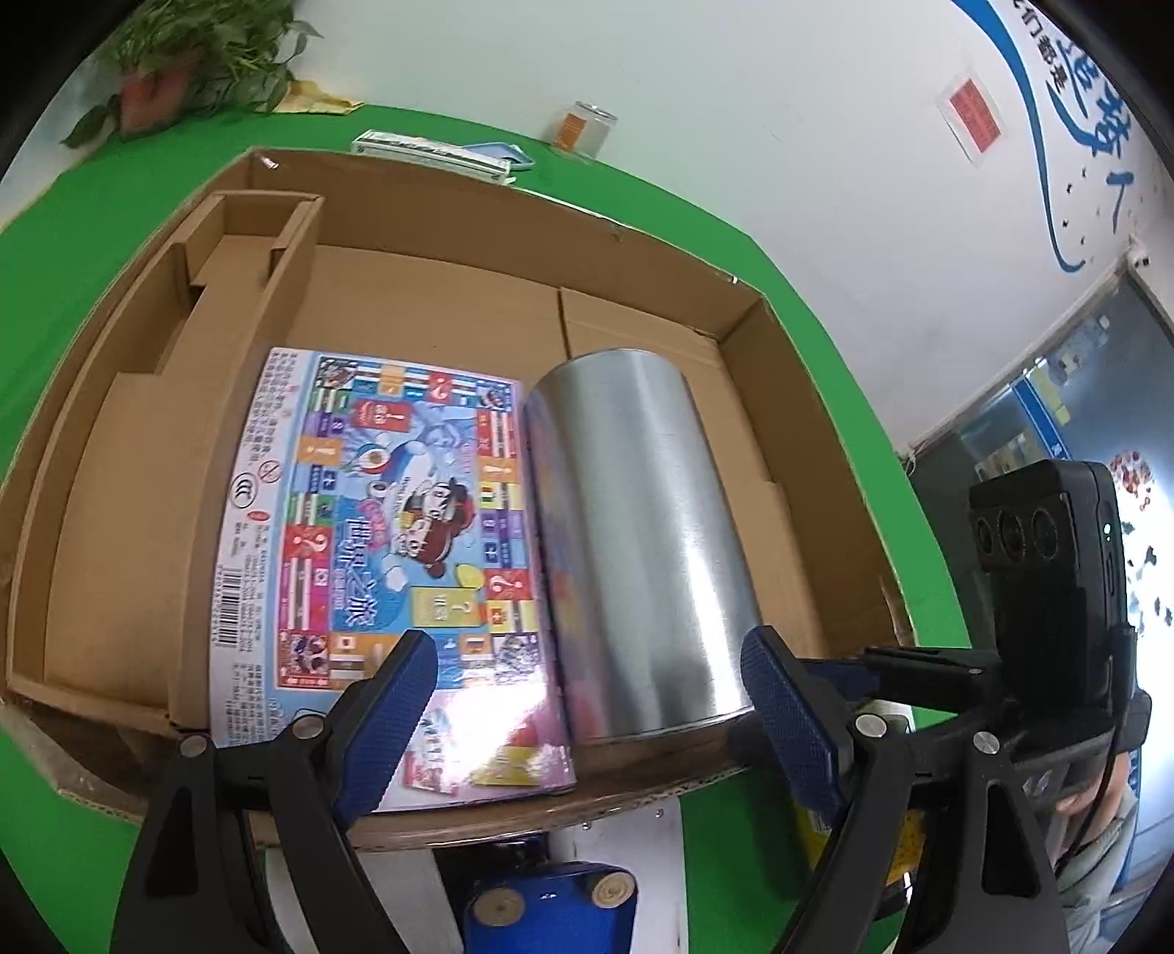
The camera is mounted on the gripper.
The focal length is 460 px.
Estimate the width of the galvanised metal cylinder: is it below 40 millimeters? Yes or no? No.
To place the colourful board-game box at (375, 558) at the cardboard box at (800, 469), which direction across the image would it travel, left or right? right
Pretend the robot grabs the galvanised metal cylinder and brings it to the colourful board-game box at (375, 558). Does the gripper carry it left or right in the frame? left
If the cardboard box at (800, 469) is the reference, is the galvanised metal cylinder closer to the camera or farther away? closer
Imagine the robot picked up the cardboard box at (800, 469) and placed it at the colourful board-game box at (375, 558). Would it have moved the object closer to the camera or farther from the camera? closer
